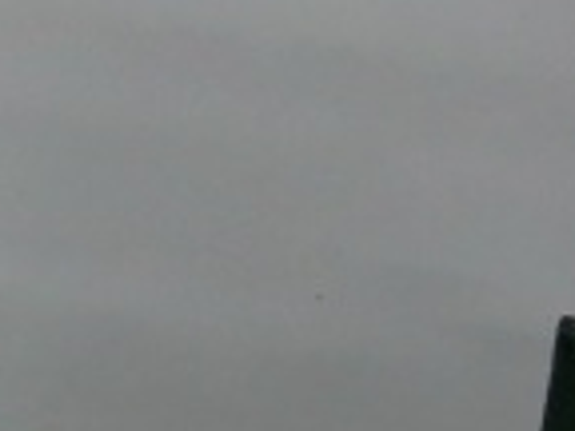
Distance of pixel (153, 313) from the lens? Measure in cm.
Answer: About 13.2 centimeters
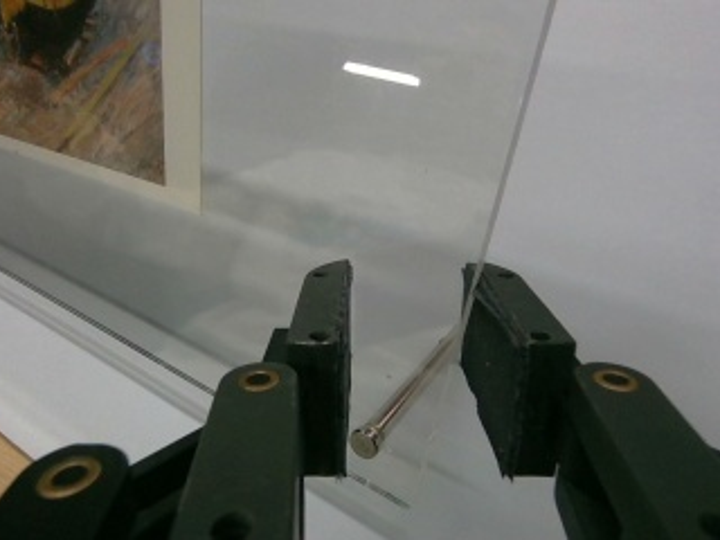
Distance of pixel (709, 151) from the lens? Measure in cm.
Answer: About 20.2 centimeters
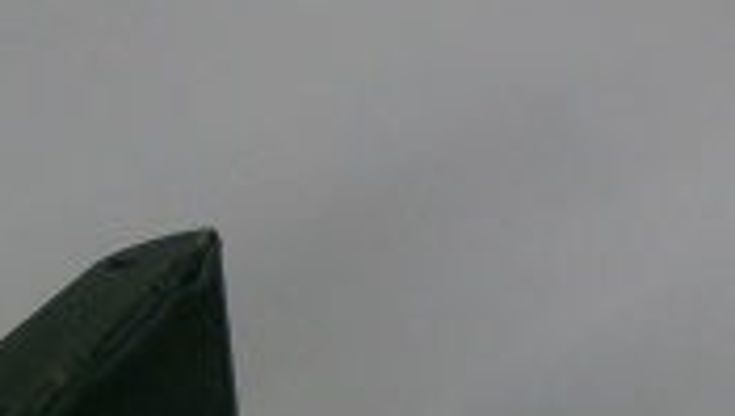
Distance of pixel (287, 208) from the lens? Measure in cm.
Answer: About 19.2 centimeters
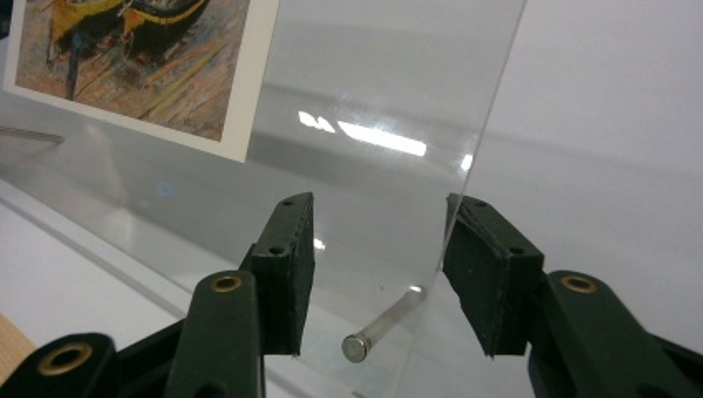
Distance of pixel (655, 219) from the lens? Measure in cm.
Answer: About 16.3 centimeters
